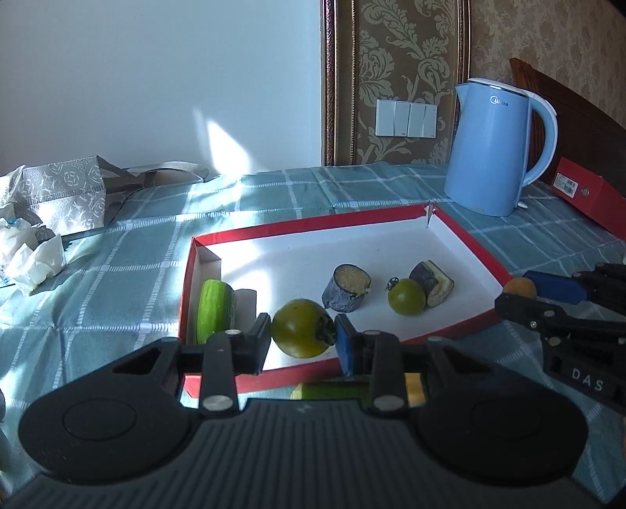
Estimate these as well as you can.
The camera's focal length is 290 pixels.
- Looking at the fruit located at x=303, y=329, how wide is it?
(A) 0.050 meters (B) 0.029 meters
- B
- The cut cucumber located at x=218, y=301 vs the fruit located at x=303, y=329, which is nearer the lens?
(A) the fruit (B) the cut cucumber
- A
